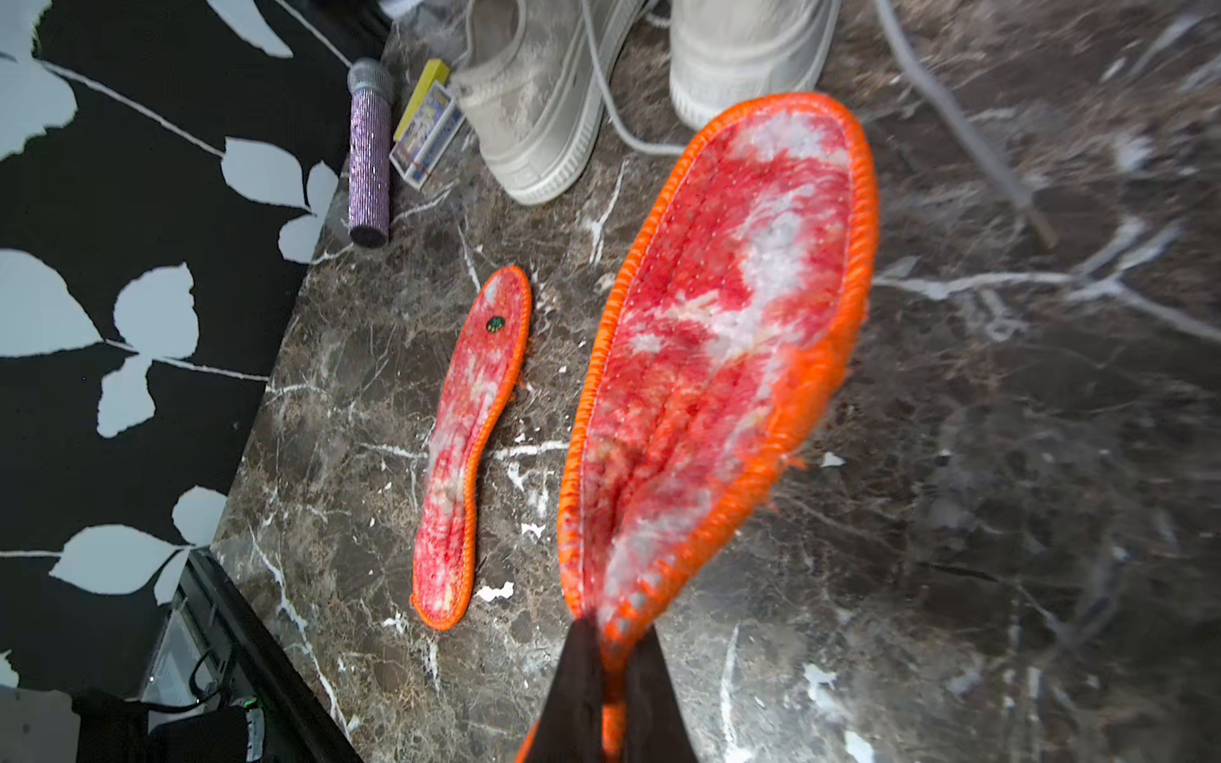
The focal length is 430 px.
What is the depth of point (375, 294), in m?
0.44
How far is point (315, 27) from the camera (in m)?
0.58
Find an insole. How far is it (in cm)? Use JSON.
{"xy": [489, 351], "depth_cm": 30.4}
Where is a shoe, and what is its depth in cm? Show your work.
Location: (748, 49)
Edge pixels: (671, 64), (823, 64)
Span in the image = 823 - 671 = 152 px
Physical span ~ 7.8 cm
Depth = focal length * physical span / span in the image = 430 * 7.8 / 152 = 22.1 cm
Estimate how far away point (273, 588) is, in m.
0.41
